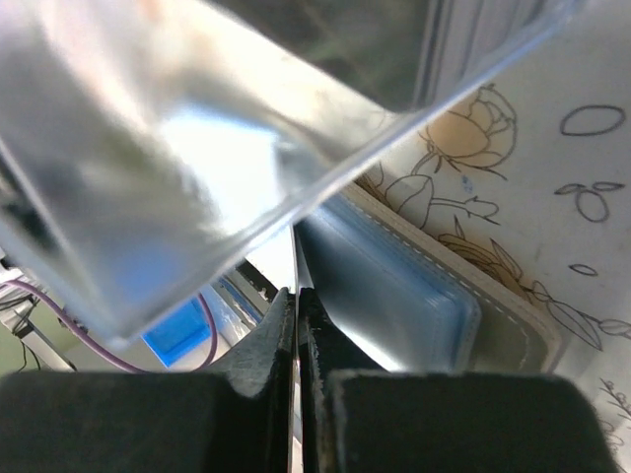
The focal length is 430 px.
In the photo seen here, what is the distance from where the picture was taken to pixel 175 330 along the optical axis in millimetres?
836

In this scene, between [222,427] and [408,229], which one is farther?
[408,229]

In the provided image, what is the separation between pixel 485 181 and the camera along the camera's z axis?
3.17 inches

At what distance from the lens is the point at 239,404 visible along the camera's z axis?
39 millimetres

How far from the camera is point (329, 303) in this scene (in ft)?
0.46

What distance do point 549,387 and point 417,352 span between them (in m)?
0.08

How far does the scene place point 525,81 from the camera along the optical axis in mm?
64

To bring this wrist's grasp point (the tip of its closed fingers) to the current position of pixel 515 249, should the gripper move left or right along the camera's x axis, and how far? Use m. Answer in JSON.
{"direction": "right", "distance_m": 0.045}

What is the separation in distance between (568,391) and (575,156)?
0.04m

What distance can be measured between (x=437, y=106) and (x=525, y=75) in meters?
0.02

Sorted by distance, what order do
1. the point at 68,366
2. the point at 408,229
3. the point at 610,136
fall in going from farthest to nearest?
1. the point at 68,366
2. the point at 408,229
3. the point at 610,136

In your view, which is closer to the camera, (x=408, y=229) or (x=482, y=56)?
(x=482, y=56)

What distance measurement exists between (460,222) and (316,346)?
41 millimetres

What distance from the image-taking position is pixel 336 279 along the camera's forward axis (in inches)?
5.05

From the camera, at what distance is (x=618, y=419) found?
8.8 centimetres

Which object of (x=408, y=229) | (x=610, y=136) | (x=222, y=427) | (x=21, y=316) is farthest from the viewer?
(x=21, y=316)

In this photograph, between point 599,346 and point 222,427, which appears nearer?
point 222,427

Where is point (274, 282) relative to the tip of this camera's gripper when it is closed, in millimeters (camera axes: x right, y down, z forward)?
(-18, 7, 98)

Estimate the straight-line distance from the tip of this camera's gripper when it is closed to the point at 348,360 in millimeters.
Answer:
67

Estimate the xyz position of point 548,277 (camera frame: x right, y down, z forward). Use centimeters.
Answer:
(4.4, 0.8, 8.1)

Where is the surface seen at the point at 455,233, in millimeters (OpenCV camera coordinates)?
(31, -1, 95)

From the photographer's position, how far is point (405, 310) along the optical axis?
10.8cm

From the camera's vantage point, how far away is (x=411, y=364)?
118 mm

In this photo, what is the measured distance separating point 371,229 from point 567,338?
0.05 metres

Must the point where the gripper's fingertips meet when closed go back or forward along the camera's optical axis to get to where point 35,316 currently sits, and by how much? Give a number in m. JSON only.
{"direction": "forward", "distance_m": 0.683}

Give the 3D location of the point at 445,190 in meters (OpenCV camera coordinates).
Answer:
(0.027, -0.010, 0.091)

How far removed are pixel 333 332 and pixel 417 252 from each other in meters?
0.03
